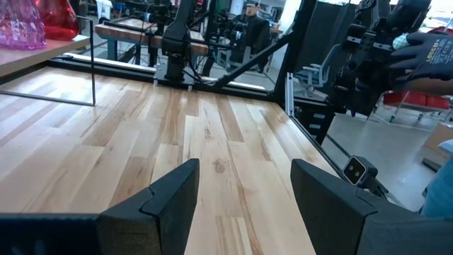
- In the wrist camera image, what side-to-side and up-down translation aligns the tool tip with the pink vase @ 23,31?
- left by 26.9 centimeters and up by 7.4 centimeters
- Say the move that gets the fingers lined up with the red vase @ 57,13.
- left by 29.1 centimeters and up by 10.7 centimeters
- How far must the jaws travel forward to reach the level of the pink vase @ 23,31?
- 21.3 centimeters
